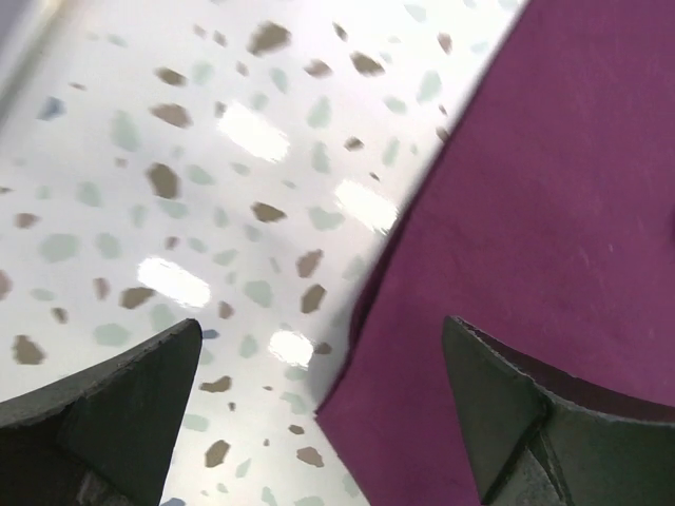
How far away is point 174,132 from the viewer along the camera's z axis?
0.768 feet

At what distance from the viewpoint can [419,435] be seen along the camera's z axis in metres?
0.285

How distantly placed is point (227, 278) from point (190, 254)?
26 millimetres

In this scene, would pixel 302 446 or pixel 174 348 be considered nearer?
pixel 174 348

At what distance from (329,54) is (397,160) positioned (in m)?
0.074

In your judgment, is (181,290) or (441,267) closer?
(181,290)

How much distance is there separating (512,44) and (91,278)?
0.294 m

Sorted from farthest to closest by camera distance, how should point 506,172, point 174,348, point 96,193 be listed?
point 506,172, point 96,193, point 174,348

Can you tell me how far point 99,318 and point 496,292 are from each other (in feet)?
0.824

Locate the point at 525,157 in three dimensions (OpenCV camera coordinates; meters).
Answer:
(0.119, -0.065, 0.269)

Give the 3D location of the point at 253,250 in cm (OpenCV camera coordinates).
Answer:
(-5.5, -0.4, 25.0)

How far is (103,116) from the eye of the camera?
0.227 meters

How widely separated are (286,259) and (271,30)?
0.134 metres

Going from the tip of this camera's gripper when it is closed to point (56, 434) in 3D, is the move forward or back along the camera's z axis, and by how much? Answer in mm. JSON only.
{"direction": "back", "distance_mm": 77}

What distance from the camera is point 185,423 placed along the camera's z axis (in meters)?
0.258

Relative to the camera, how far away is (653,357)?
0.306 meters

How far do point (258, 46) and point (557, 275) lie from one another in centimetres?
24.4

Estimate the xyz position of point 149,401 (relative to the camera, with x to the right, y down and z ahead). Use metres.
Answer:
(-0.051, 0.038, 0.106)

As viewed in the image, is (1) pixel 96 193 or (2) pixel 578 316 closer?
(1) pixel 96 193

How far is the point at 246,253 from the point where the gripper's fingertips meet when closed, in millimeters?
117

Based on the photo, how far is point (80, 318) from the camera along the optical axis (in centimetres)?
24.0

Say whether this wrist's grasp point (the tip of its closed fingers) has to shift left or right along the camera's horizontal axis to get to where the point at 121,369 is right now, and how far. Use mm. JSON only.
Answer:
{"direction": "left", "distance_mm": 45}

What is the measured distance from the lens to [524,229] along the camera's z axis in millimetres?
276

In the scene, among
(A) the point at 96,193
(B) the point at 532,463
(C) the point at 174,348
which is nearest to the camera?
(B) the point at 532,463

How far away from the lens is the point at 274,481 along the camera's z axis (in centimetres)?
27.3

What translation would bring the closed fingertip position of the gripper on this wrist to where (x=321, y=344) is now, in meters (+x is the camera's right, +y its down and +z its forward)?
(-0.007, 0.032, 0.117)

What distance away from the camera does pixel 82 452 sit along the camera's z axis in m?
0.078
